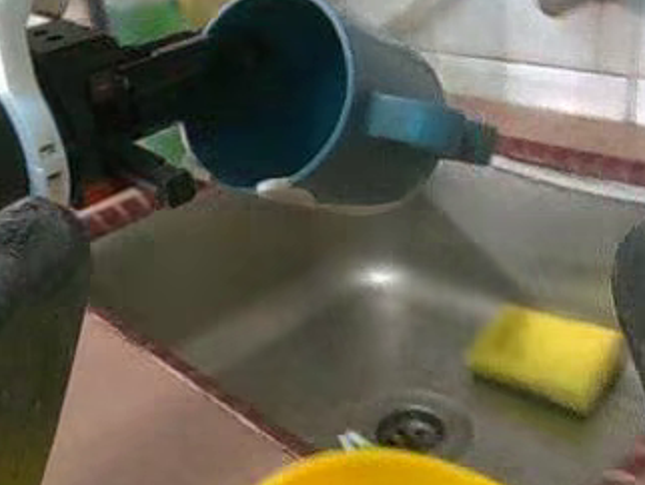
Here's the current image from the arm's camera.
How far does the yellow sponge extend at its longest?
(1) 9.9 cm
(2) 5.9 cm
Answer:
(1)
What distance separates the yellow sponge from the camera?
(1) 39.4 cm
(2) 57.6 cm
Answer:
(2)
